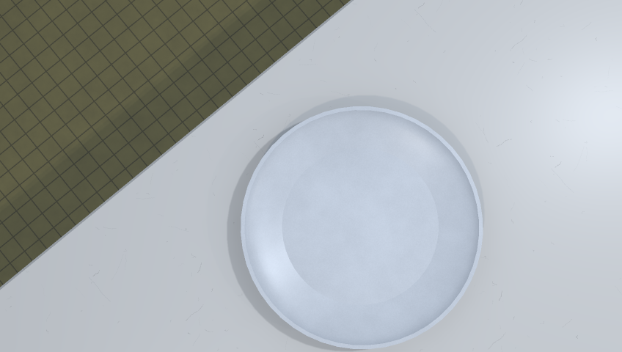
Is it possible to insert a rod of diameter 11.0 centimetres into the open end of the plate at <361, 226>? Yes
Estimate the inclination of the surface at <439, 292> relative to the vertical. About 66 deg
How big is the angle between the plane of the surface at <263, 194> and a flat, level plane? About 24 deg
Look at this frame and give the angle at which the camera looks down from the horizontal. About 87 deg
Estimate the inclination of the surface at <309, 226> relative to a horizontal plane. About 0 deg
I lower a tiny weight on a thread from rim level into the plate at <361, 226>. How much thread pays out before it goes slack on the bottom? About 1.2 centimetres
